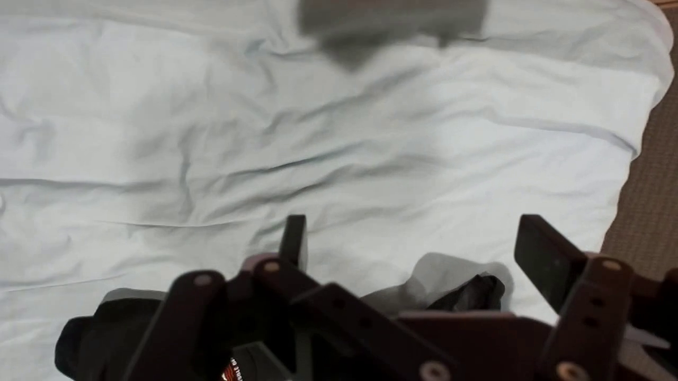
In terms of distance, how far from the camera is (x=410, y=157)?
44.0 centimetres

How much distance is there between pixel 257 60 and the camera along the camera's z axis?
40.3 cm

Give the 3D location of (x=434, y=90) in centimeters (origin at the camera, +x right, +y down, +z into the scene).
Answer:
(9.9, -10.9, 41.3)

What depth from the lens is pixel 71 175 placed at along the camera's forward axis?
44.7 cm

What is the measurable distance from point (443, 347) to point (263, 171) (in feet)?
1.253

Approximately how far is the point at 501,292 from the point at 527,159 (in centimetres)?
17.2

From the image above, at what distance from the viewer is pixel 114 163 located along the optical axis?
442mm

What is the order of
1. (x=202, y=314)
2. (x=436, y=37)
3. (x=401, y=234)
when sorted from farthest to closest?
(x=401, y=234)
(x=436, y=37)
(x=202, y=314)

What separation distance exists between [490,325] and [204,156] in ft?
1.318

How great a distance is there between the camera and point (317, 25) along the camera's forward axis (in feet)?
1.284

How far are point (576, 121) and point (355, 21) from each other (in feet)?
0.859

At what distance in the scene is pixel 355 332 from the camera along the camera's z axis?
82 millimetres

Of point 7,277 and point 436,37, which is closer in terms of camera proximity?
point 436,37

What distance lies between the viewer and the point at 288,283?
4.23 inches

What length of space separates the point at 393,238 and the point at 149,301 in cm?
32.2

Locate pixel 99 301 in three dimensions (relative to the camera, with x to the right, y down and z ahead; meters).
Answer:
(-0.312, 0.142, 0.503)

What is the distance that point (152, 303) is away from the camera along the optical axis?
49.9 centimetres

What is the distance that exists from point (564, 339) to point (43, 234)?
0.562 meters

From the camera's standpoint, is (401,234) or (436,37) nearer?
(436,37)

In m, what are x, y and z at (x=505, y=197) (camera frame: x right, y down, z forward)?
(0.191, 0.006, 0.453)

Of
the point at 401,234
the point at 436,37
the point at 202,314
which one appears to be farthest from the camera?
the point at 401,234

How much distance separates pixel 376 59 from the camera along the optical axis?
0.403m

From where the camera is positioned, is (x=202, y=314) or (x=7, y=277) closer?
(x=202, y=314)
